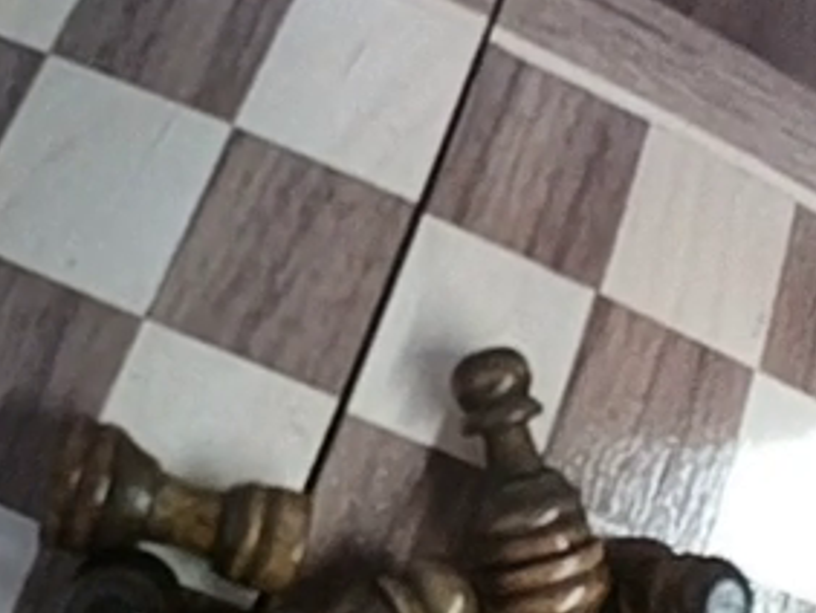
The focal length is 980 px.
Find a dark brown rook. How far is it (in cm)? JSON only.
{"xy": [117, 498], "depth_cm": 11.0}
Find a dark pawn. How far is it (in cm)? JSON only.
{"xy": [681, 599], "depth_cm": 10.6}
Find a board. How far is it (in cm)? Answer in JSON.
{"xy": [290, 140], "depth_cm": 13.8}
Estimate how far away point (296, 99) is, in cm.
13.9
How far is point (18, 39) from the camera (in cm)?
13.7
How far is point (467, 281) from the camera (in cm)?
13.6
